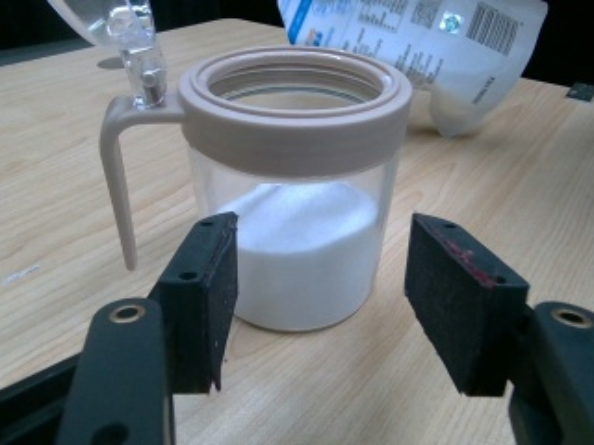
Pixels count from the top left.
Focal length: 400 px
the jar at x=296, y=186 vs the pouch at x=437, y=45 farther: pouch
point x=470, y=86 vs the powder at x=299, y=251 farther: point x=470, y=86
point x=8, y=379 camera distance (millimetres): 143
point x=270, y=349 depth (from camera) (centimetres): 16.0
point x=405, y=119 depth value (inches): 5.2
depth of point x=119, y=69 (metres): 0.429
